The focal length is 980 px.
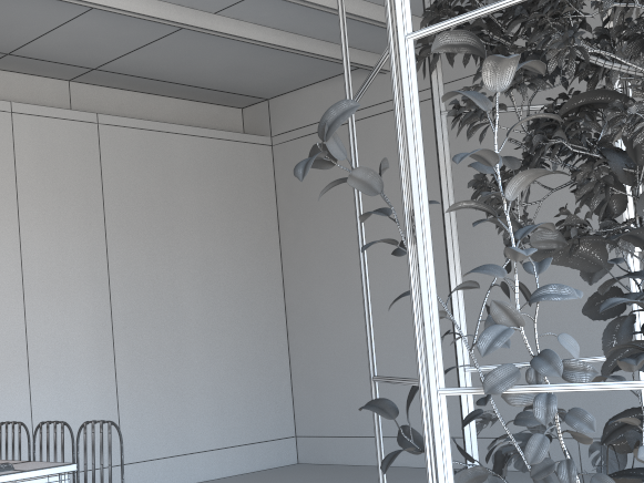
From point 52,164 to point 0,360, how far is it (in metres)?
2.00

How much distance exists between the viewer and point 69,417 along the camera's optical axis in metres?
9.13

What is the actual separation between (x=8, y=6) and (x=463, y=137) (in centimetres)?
454

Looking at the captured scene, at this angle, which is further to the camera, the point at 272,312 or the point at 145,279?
the point at 272,312

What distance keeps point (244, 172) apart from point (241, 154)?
0.68ft

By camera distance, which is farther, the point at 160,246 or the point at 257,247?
the point at 257,247

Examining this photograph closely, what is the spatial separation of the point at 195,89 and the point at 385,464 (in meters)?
8.21

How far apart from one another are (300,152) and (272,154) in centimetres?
45

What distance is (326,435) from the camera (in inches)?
437

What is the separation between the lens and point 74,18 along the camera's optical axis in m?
8.48

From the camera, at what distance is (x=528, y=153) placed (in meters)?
4.04

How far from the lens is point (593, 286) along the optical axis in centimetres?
906

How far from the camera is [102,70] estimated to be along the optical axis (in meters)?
10.0

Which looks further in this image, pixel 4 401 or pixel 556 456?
pixel 556 456

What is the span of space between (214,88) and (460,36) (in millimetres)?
8459

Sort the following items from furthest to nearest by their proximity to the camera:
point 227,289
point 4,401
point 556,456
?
point 227,289
point 556,456
point 4,401

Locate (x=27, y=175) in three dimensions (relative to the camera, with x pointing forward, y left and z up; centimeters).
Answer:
(918, 280, 63)

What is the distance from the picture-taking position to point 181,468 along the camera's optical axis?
10.1 m

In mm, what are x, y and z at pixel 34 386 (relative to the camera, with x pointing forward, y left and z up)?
(8903, 2670, -1343)

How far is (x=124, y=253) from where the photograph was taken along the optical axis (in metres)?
9.91

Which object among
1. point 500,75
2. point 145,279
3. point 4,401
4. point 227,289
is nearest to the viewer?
point 500,75

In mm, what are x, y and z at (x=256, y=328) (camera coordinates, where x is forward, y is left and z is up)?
(11173, 748, -993)

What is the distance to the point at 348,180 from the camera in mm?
3329
